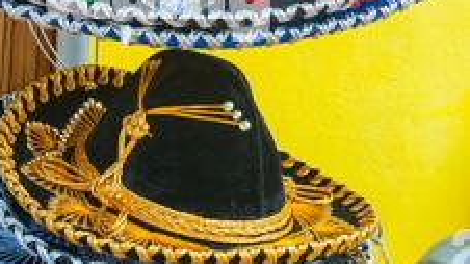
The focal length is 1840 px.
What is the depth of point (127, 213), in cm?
183.6
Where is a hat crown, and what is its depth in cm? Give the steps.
Location: (194, 144)
Opposite edges: (121, 90), (281, 206)
Span in the image = √((281 − 121)² + (206 − 90)²) = 198 px
True span ≈ 20.0 cm
Distance from the camera = focal length × true span / span in the image = 1840 × 20.0 / 198 = 185.9 cm
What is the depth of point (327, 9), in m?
1.741
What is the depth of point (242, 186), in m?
1.849
